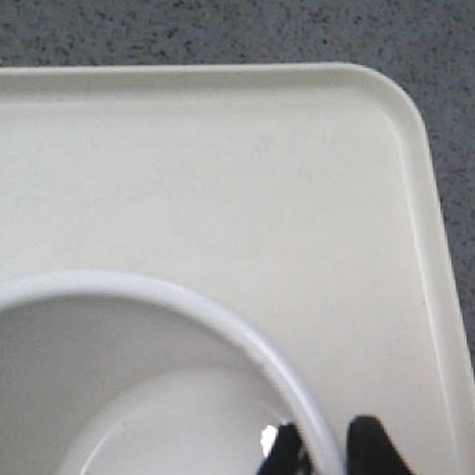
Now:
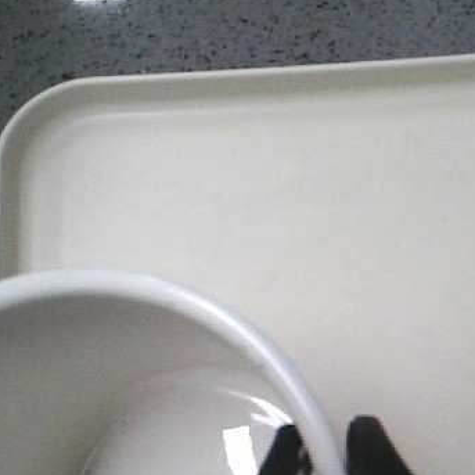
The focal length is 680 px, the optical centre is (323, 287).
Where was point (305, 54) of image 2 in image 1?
[162, 52]
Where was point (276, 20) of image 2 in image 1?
[133, 16]
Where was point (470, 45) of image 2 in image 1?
[316, 51]
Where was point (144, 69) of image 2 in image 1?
[1, 59]
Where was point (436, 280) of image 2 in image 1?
[285, 267]
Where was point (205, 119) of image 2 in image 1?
[65, 112]
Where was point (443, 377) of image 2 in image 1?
[291, 353]
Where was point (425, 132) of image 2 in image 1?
[276, 132]
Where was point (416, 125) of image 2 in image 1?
[267, 125]
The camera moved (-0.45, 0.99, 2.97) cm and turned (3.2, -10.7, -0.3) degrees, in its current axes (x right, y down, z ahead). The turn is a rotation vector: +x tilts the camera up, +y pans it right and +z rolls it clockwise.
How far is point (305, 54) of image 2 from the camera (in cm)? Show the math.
In image 1: (162, 52)
Lens distortion: small
With the camera's turn undone = (162, 52) rotated by (-3.2, 10.7, 0.3) degrees = (295, 99)
Disparity in y = 99 - 54 = 45 px
Pixels from centre = 99 - 287 = -188 px
Depth = (focal length * move down - pixels from centre * move ahead) / disparity = (680 * 0.99 - (-188) * 2.97) / 45 = (673.2 - (-558.36)) / 45 = 1231.56 / 45 = 27.4 cm
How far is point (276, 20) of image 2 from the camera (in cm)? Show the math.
In image 1: (133, 16)
Lens distortion: small
With the camera's turn undone = (133, 16) rotated by (-3.2, 10.7, 0.3) degrees = (268, 67)
Disparity in y = 67 - 20 = 47 px
Pixels from centre = 67 - 287 = -220 px
Depth = (focal length * move down - pixels from centre * move ahead) / disparity = (680 * 0.99 - (-220) * 2.97) / 47 = (673.2 - (-653.4)) / 47 = 1326.6 / 47 = 28.2 cm
